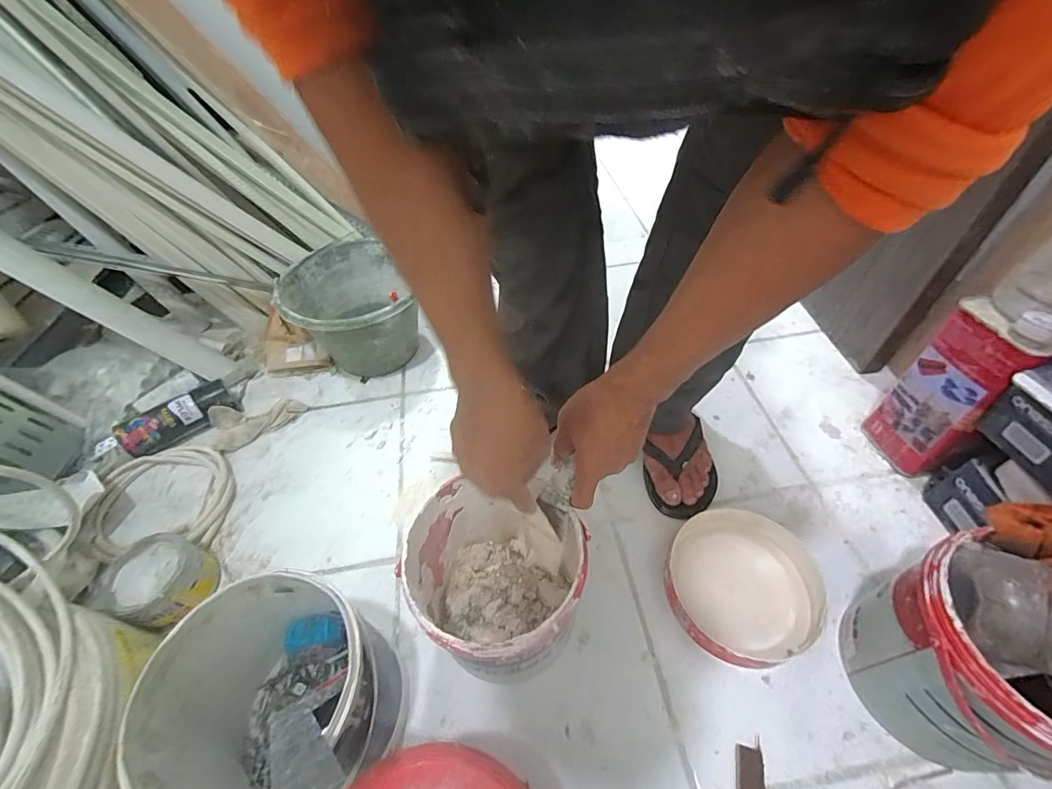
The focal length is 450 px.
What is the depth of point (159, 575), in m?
0.530
